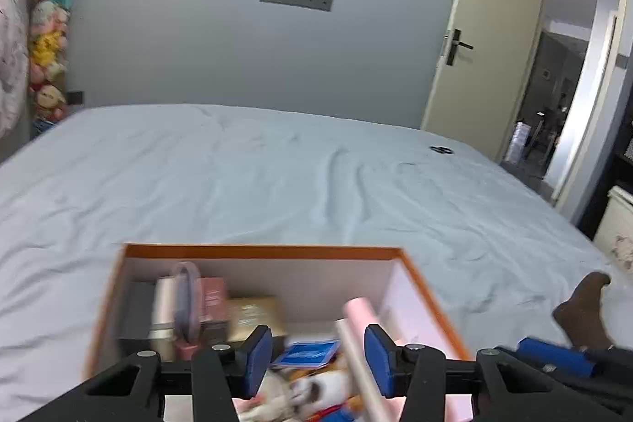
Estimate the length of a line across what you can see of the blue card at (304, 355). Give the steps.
True size ≈ 5.4 cm
Edges: (279, 357), (335, 353)
Size in pixels = √((335 - 279)² + (357 - 353)²) = 56 px
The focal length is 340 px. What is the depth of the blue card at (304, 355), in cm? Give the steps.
Depth = focal length · true size / size in pixels = 340 · 5.4 / 56 = 32.8 cm
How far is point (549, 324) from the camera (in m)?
0.487
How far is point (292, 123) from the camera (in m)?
1.059
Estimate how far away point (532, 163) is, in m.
3.687
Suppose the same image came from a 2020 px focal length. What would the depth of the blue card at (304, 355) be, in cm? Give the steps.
Depth = focal length · true size / size in pixels = 2020 · 5.4 / 56 = 194.8 cm
